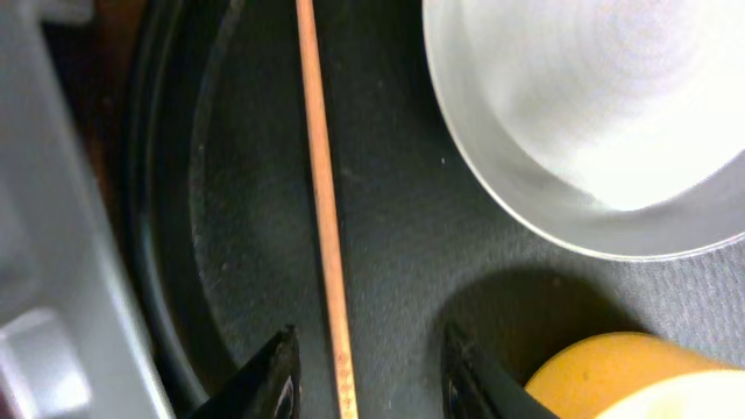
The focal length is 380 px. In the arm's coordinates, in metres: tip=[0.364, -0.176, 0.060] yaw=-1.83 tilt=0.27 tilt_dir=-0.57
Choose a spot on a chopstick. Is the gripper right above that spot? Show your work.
Chopstick: pixel (324, 210)
Spot straight below the gripper: (358, 261)
Error right in the image ~ -0.014 m
Error up in the image ~ 0.022 m
Image right, in the arm's axes = (cos(yaw), sin(yaw)) = (cos(-1.83), sin(-1.83)) = (-0.256, -0.967)
Image up, in the arm's axes = (-sin(yaw), cos(yaw)) = (0.967, -0.256)
Move = error right * image right + error up * image up = -0.014 * (-0.256, -0.967) + 0.022 * (0.967, -0.256) = (0.025, 0.008) m
New position = tip + move = (0.364, -0.176) + (0.025, 0.008) = (0.389, -0.168) m
Distance to move = sqrt(0.025**2 + 0.008**2) = 0.026 m
Lined up (within 0.02 m)? 0.026 >= 0.02, so no
